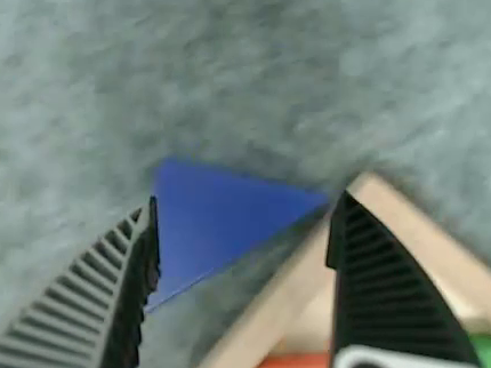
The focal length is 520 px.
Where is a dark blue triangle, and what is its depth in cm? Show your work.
Pixel: (214, 205)
Edge pixels: (178, 161), (239, 257)
Size in the image = √((239 - 178)² + (257 - 161)²) = 114 px
Physical size ≈ 3.2 cm
Depth = focal length · physical size / size in the image = 520 · 3.2 / 114 = 14.6 cm
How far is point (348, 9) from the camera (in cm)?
14.2
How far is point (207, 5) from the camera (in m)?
0.142
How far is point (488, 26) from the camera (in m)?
0.143
